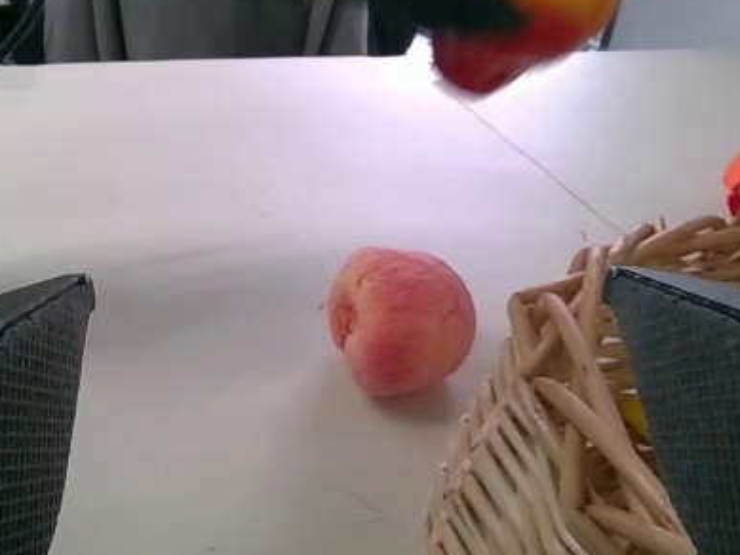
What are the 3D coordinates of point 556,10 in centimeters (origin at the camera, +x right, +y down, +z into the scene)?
(4.8, -6.9, 20.0)

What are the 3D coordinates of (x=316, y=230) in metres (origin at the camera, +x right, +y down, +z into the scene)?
(-0.030, -0.026, 0.417)

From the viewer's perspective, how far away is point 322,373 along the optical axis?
0.315m

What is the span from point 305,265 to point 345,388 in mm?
93

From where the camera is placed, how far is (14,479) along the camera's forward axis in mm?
69

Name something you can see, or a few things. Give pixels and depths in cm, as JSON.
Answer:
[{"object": "peach", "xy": [404, 318], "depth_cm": 28.6}]

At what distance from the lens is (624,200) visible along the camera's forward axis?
49.5 centimetres

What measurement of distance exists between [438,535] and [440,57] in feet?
0.434

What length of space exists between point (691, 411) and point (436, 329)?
0.203 metres

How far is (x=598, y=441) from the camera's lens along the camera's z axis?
14.9 centimetres

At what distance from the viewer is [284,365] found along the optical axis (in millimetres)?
316

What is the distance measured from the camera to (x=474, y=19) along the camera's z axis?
0.199m

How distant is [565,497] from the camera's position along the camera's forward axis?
14.6cm

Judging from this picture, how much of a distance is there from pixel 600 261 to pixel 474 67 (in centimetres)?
6.6

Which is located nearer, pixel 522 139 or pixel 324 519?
pixel 324 519

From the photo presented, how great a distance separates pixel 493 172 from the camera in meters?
0.511

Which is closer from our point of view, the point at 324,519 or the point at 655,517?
the point at 655,517

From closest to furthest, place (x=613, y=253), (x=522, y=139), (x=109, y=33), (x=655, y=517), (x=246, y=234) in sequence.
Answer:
1. (x=655, y=517)
2. (x=613, y=253)
3. (x=246, y=234)
4. (x=522, y=139)
5. (x=109, y=33)
